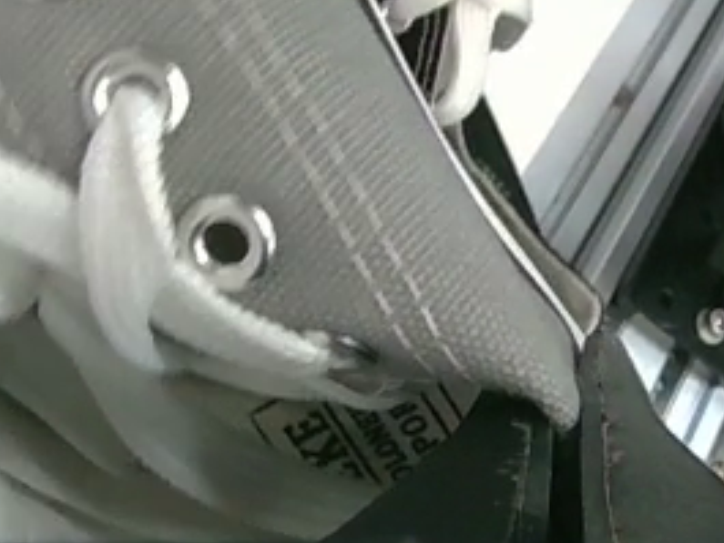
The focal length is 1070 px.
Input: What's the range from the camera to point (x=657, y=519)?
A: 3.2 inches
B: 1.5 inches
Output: A
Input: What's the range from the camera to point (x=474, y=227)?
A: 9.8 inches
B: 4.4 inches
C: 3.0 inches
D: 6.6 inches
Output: B
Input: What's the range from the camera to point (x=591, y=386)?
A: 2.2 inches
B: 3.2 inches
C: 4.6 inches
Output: C
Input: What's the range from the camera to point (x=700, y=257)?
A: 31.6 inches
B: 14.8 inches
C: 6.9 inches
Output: B
